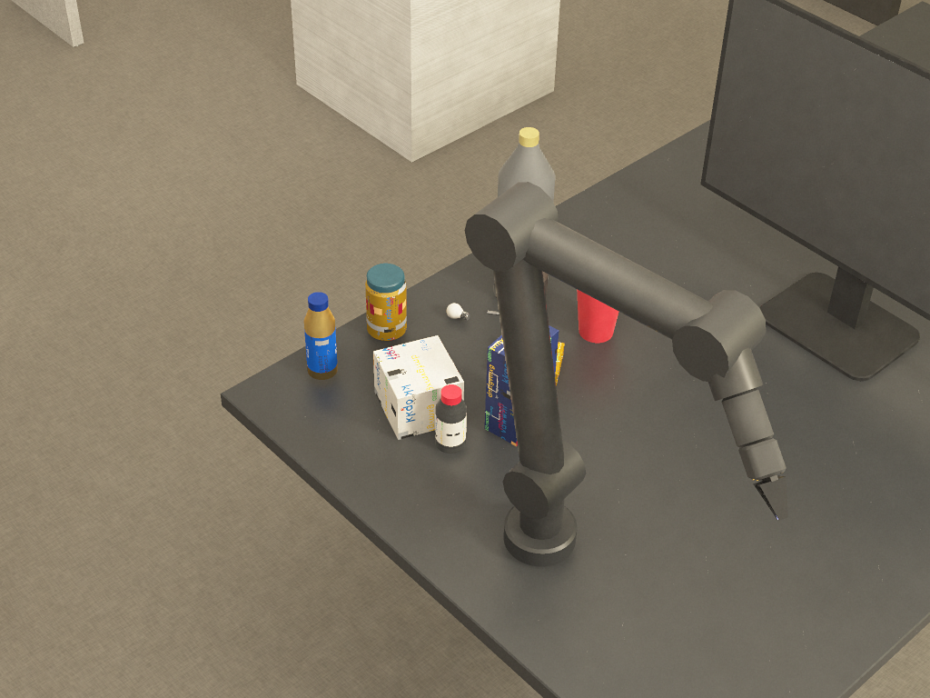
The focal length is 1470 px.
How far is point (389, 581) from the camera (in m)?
2.83
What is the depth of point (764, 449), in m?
1.64
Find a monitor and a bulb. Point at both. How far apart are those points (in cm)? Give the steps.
Monitor: pixel (828, 174), depth ≈ 222.6 cm
Bulb: pixel (457, 312), depth ≈ 234.6 cm
Gap in the image plane ≈ 60.1 cm
Depth gap = 234.6 - 222.6 = 12.0 cm
Total distance = sqrt(gap in the image plane^2 + depth gap^2) = sqrt(60.1^2 + 12.0^2) = 61.3 cm
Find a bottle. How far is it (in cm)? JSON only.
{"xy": [320, 338], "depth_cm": 219.4}
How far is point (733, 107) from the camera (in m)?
2.31
